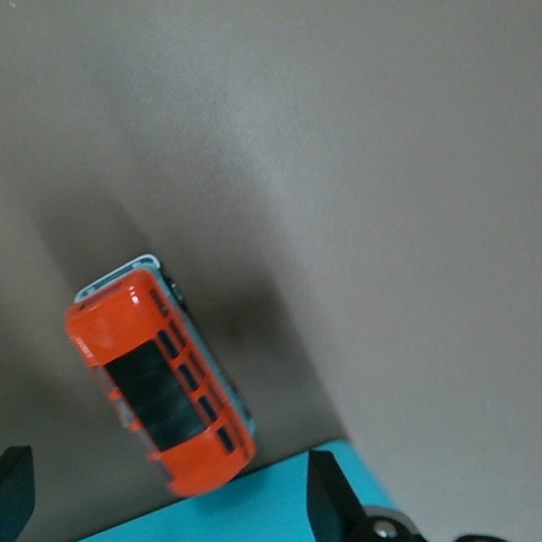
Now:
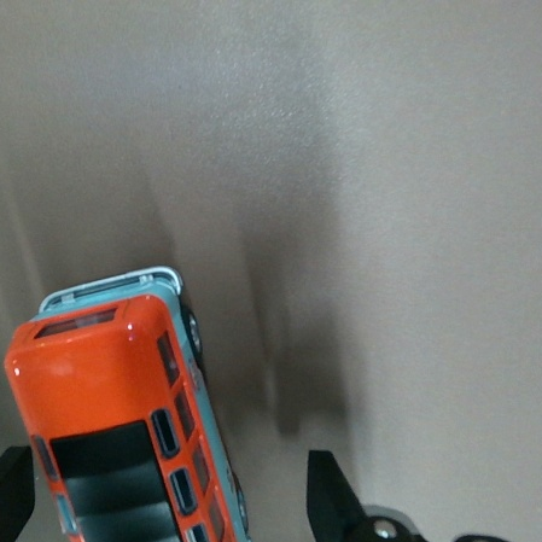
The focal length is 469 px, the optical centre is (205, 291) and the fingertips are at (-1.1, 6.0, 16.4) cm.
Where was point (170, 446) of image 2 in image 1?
[172, 351]
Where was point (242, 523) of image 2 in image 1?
[241, 407]
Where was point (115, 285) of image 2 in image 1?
[118, 273]
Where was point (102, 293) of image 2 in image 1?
[111, 280]
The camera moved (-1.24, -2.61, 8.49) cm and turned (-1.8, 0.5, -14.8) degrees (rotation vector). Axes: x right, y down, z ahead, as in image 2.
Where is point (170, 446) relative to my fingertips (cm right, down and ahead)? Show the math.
Same point in image 1: (172, 351)
Lens distortion: small
With the camera's turn undone = (172, 351) rotated by (1.8, -0.5, 14.8) degrees = (156, 325)
Disparity in y = 325 - 446 = -121 px
Pixels from centre = 325 - 291 = 34 px
Depth = (focal length * move down - pixels from centre * move ahead) / disparity = (469 * (-2.61) - 34 * 8.49) / (-121) = (-1224.09 - 288.66) / (-121) = -1512.75 / (-121) = 12.5 cm
Right of the camera = (x - centre x) * depth / focal length = (170 - 205) * 12.5 / 469 = -0.9 cm
Down from the camera = (y - centre y) * depth / focal length = (446 - 291) * 12.5 / 469 = 4.1 cm
Offset = (right, down, depth) - fingertips = (-0.9, 4.1, 12.5) - (-1.1, 6.0, 16.4) = (0.2, -1.9, -3.9) cm
Between the fingers? no
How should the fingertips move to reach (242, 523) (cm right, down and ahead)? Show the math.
Same point in image 1: (241, 407)
Lens distortion: small
With the camera's turn undone = (241, 407) rotated by (1.8, -0.5, 14.8) degrees = (208, 396)
Disparity in y = 396 - 523 = -127 px
Pixels from centre = 396 - 291 = 105 px
Depth = (focal length * move down - pixels from centre * move ahead) / disparity = (469 * (-2.61) - 105 * 8.49) / (-127) = (-1224.09 - 891.45) / (-127) = -2115.54 / (-127) = 16.7 cm
Right of the camera = (x - centre x) * depth / focal length = (242 - 205) * 16.7 / 469 = 1.3 cm
Down from the camera = (y - centre y) * depth / focal length = (523 - 291) * 16.7 / 469 = 8.3 cm
Offset = (right, down, depth) - fingertips = (1.3, 8.3, 16.7) - (-1.1, 6.0, 16.4) = (2.4, 2.3, 0.3) cm
Between the fingers? no
